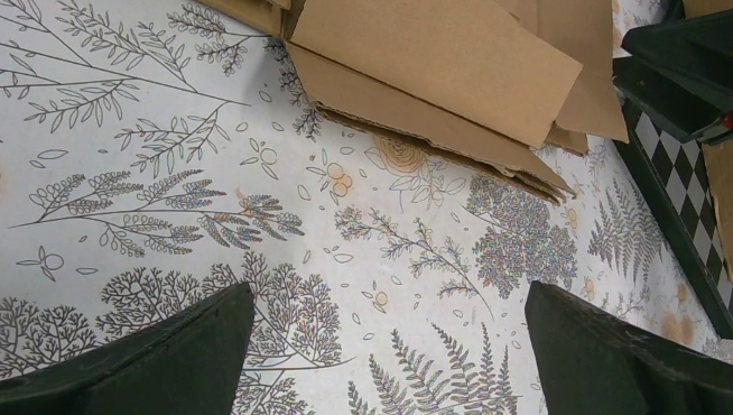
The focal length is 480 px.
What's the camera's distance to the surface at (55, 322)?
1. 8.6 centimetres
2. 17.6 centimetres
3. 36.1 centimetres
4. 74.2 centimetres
2

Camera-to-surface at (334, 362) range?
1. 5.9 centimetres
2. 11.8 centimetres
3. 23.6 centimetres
3

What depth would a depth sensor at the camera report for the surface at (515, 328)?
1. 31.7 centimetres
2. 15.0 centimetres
1

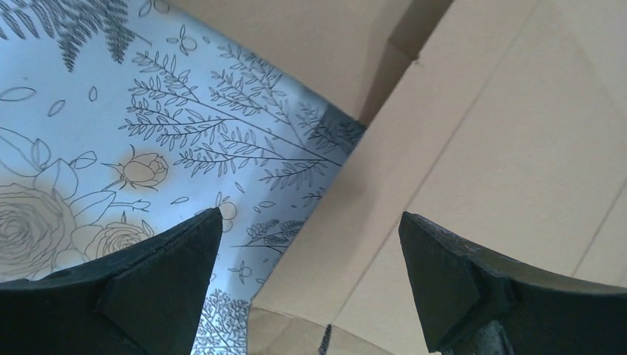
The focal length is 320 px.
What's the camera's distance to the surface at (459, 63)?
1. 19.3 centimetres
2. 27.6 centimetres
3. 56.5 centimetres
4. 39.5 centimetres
1

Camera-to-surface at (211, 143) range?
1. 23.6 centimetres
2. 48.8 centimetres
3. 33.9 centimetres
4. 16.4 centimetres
4

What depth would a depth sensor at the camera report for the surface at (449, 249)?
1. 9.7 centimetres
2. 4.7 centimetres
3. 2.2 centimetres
1

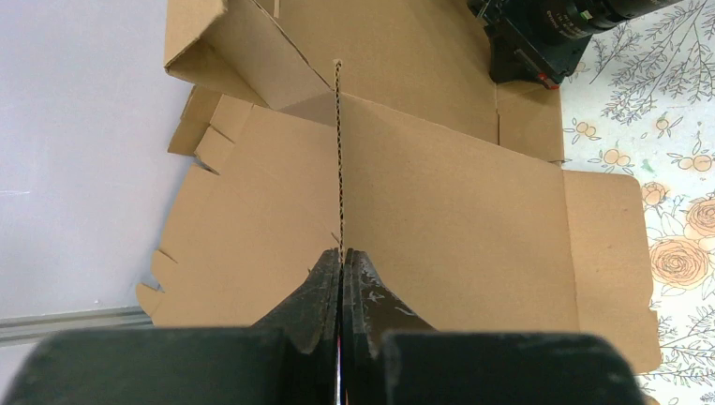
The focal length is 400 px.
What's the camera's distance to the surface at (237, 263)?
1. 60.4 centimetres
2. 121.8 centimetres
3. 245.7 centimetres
1

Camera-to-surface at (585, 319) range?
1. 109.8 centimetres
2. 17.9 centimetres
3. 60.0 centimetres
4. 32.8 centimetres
4

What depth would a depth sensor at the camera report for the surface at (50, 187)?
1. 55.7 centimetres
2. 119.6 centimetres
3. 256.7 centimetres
1

